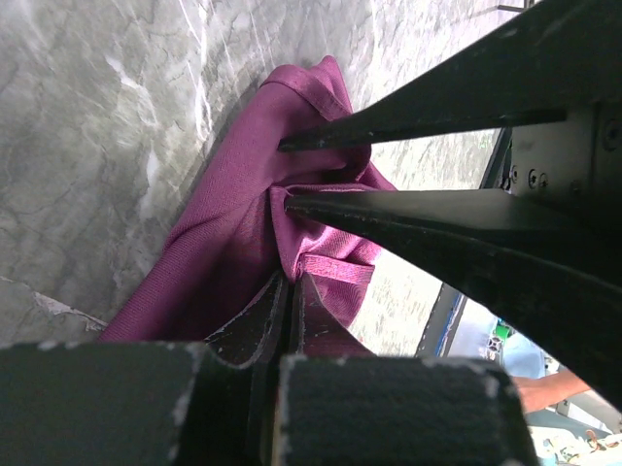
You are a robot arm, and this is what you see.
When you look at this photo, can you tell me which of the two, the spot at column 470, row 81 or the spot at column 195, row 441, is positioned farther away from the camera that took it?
the spot at column 470, row 81
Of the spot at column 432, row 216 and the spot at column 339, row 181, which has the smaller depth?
the spot at column 432, row 216
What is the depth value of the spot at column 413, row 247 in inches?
4 in
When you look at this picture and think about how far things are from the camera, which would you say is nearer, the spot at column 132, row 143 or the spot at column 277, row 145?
the spot at column 132, row 143
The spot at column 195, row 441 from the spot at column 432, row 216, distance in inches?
3 in
